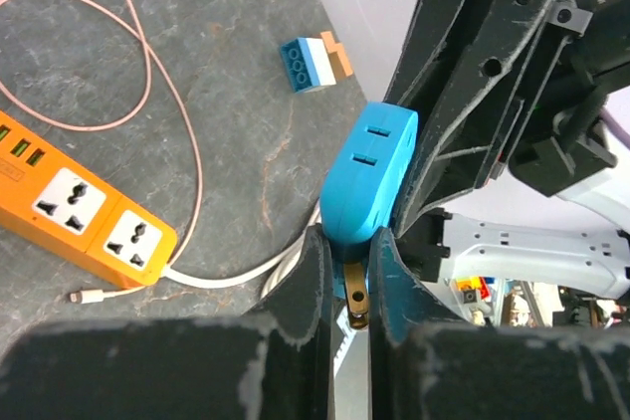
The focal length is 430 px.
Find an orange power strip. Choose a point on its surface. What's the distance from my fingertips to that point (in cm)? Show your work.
Where the fingertips would meet: at (353, 236), depth: about 14.9 cm
Orange power strip: at (2, 173), depth: about 25.1 cm
Ahead = object depth - fingertip depth = 25.1 - 14.9 = 10.2 cm
Right of the fingertips: about -20.8 cm
Down from the fingertips: about -2.4 cm
Straight-line distance = sqrt(ahead^2 + right^2 + down^2) = sqrt(10.2^2 + (-20.8)^2 + (-2.4)^2) = 23.3 cm
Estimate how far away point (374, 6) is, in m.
0.690
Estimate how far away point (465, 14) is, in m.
0.186
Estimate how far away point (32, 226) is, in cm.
26.1
